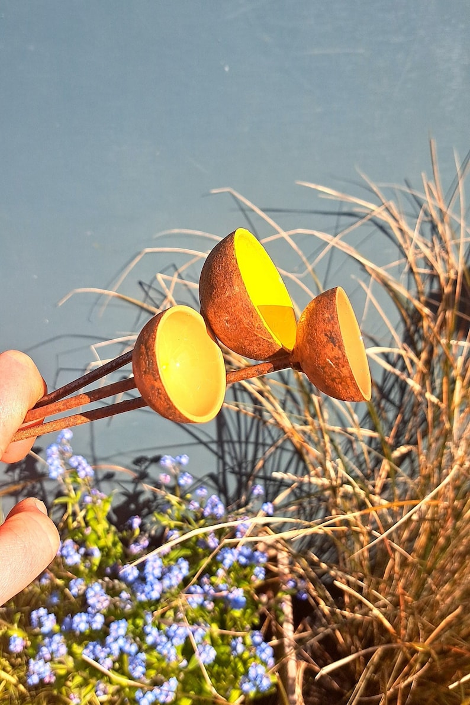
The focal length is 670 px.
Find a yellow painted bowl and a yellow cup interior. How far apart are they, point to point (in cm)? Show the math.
Yellow painted bowl: pixel (246, 298), depth ≈ 26.3 cm
Yellow cup interior: pixel (266, 288), depth ≈ 28.5 cm
Difference in the image plane ≈ 1.1 cm
Depth difference = 28.5 - 26.3 = 2.2 cm
Straight-line distance = sqrt(difference in the image plane^2 + depth difference^2) = sqrt(1.1^2 + 2.2^2) = 2.5 cm
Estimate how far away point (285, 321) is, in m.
0.284
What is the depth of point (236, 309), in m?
0.266
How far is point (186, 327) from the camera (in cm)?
27.2
